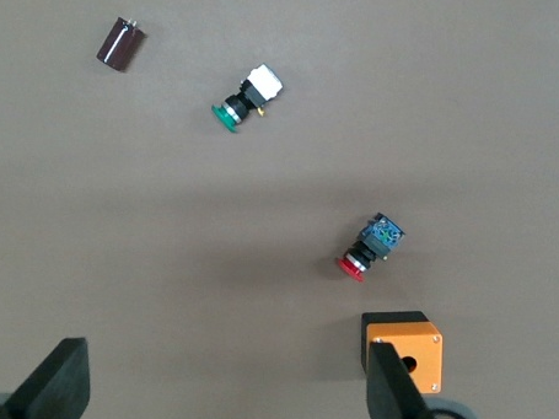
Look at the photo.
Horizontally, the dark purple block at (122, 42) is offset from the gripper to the left.
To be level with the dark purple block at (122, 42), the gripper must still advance 37.0 cm.
